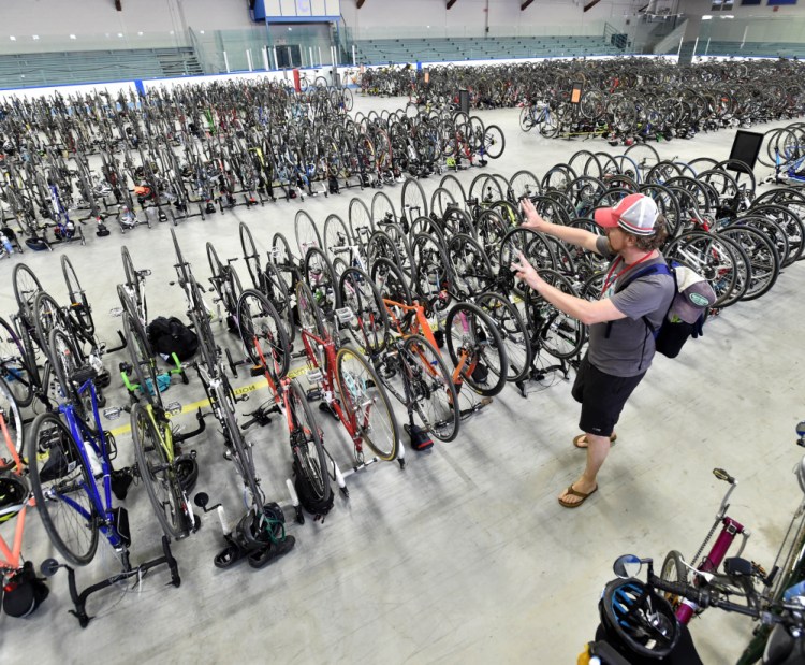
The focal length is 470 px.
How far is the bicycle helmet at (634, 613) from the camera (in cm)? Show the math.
Endpoints: (605, 586), (674, 648)
Real span ≈ 25.9 cm
Apparent span = √((674 - 605)² + (648 - 586)²) = 93 px
Distance from the camera = focal length · real span / apparent span = 470 · 25.9 / 93 = 130.9 cm
